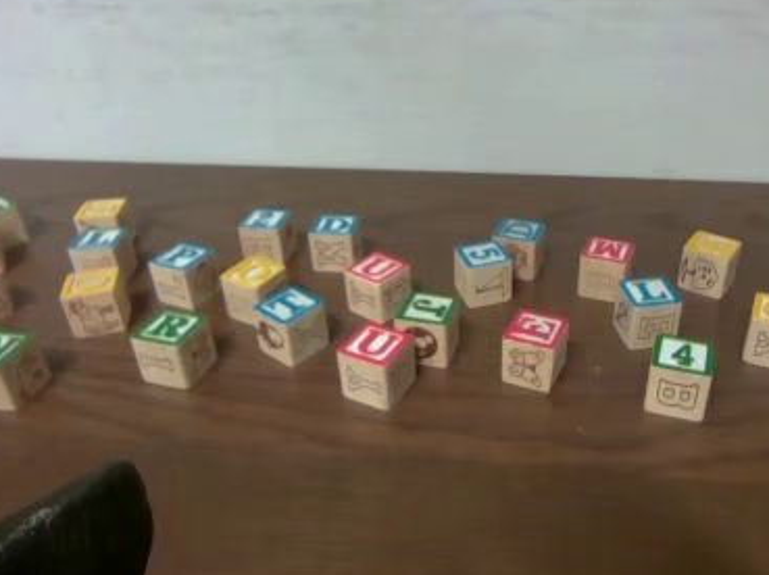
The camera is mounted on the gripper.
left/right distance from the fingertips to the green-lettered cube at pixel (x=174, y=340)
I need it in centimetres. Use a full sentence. Compared with the fingertips, the green-lettered cube at pixel (x=174, y=340) sits off to the side by 16.3 centimetres left.
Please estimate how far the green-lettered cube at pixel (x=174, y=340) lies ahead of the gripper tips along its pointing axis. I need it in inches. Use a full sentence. Along the tool axis, the green-lettered cube at pixel (x=174, y=340) sits beyond the tool tip by 9.3 inches.
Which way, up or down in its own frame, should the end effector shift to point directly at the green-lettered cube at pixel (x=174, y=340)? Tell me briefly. The gripper should go down.
